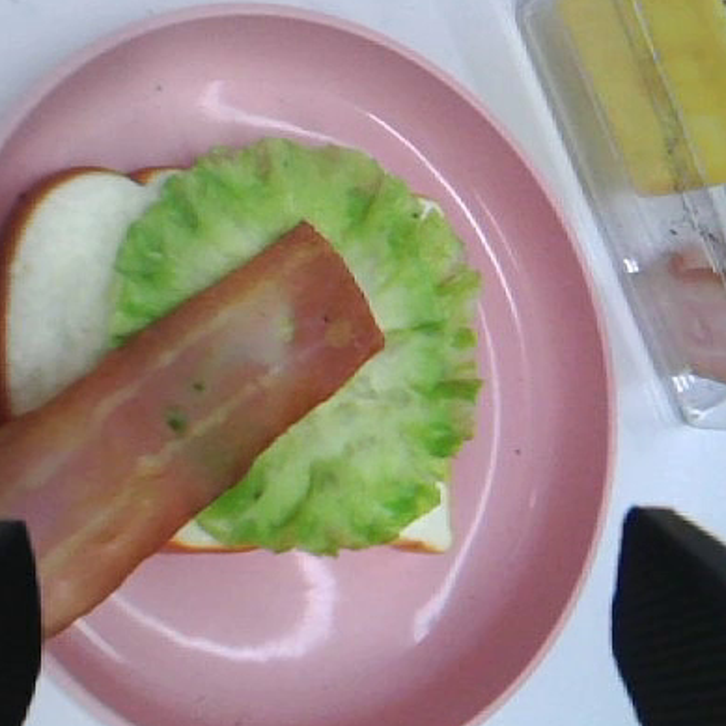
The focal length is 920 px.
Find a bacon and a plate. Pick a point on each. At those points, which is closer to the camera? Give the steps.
Bacon: pixel (107, 469), depth ≈ 20.7 cm
Plate: pixel (264, 667), depth ≈ 25.9 cm
Comparison: 20.7 < 25.9
Answer: bacon
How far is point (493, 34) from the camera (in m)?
0.342
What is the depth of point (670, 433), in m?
0.361
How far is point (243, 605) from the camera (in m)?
0.258
